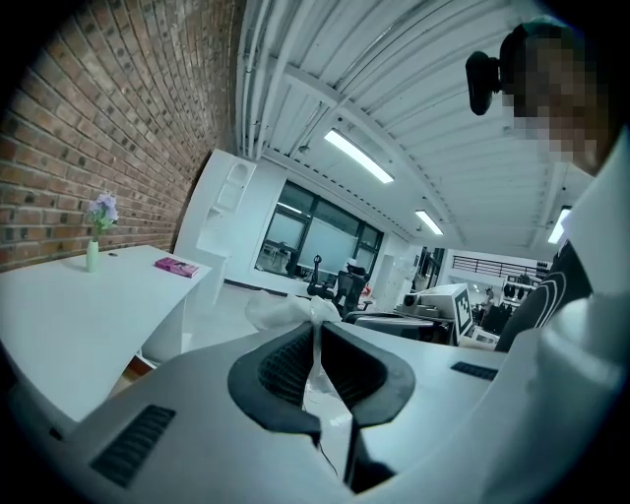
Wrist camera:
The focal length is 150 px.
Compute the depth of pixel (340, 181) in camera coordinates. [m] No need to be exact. About 3.49m.
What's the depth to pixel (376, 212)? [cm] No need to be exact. Approximately 428cm.
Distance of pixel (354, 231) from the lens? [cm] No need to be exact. Maybe 455cm.
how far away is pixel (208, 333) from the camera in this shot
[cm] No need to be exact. About 131cm.
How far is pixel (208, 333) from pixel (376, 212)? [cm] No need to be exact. Approximately 473cm.
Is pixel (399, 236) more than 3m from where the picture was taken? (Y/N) Y
